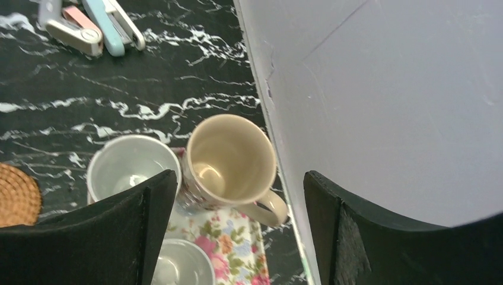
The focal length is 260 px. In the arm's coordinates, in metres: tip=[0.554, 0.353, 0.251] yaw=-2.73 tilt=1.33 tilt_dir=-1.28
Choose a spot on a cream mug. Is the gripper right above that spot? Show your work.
Cream mug: pixel (228, 157)
Going straight down, the gripper lands at: (171, 225)
Error right in the image ≈ 0.054 m
Error up in the image ≈ 0.080 m
Image right, in the arm's axes = (cos(yaw), sin(yaw)) = (cos(-2.73), sin(-2.73)) = (-0.916, -0.400)
Image up, in the arm's axes = (-sin(yaw), cos(yaw)) = (0.400, -0.916)
Move = error right × image right + error up × image up = 0.054 × (-0.916, -0.400) + 0.080 × (0.400, -0.916) = (-0.017, -0.095) m
Goal = tip + move = (0.554, 0.353) + (-0.017, -0.095) = (0.537, 0.258) m
Length of the move = √((-0.017)² + (-0.095)²) = 0.097 m
Lined up (within 0.02 m)? 0.097 ≥ 0.02, so no
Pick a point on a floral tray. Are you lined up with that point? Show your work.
Floral tray: pixel (234, 240)
Going straight down, the gripper lands at: (171, 225)
Error right in the image ≈ 0.087 m
Error up in the image ≈ -0.017 m
Image right, in the arm's axes = (cos(yaw), sin(yaw)) = (cos(-2.73), sin(-2.73)) = (-0.916, -0.400)
Image up, in the arm's axes = (-sin(yaw), cos(yaw)) = (0.400, -0.916)
Move = error right × image right + error up × image up = 0.087 × (-0.916, -0.400) + (-0.017) × (0.400, -0.916) = (-0.086, -0.019) m
Goal = tip + move = (0.554, 0.353) + (-0.086, -0.019) = (0.468, 0.334) m
Length of the move = √((-0.086)² + (-0.019)²) = 0.088 m
Lined up (within 0.02 m)? 0.088 ≥ 0.02, so no
